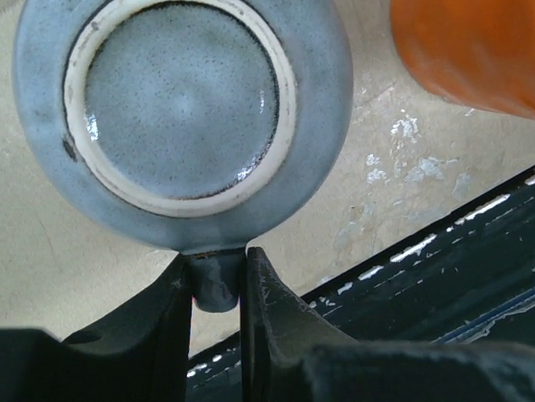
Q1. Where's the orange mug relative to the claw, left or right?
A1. Right.

